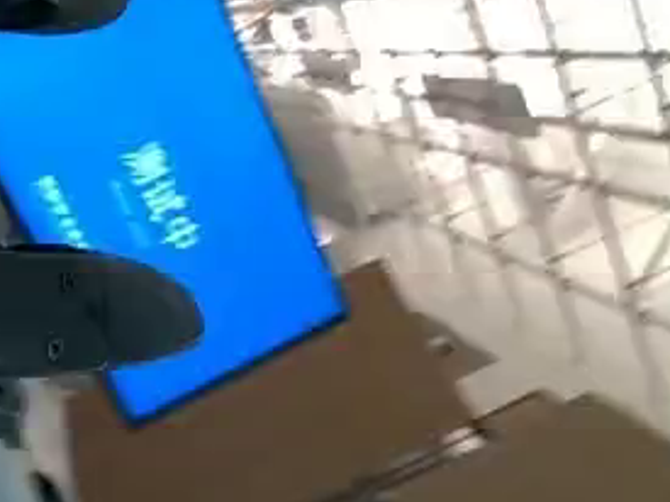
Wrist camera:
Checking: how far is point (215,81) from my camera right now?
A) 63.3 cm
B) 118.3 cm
B
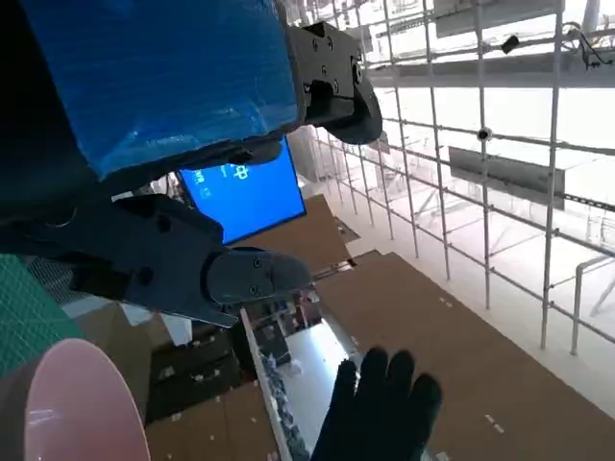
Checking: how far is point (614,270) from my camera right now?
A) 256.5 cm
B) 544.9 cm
A
